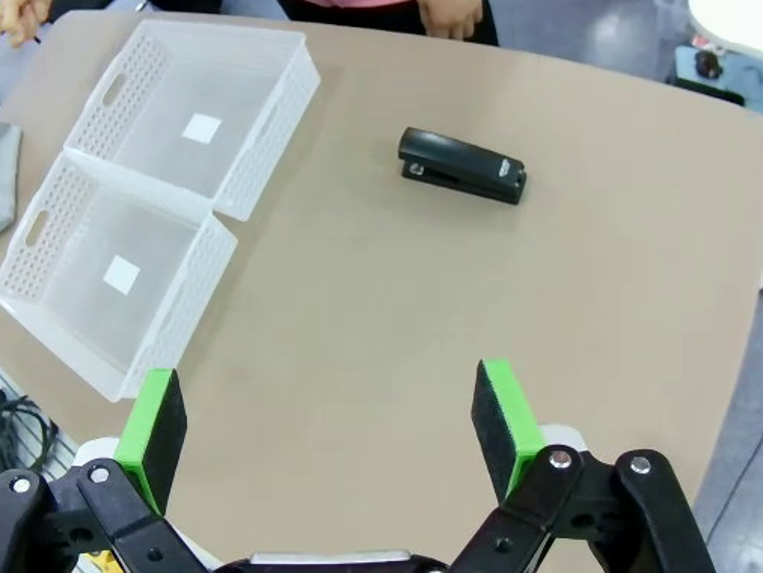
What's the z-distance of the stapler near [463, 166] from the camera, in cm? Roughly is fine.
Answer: I'd say 47 cm.
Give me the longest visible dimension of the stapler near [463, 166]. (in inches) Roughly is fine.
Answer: 5 in.
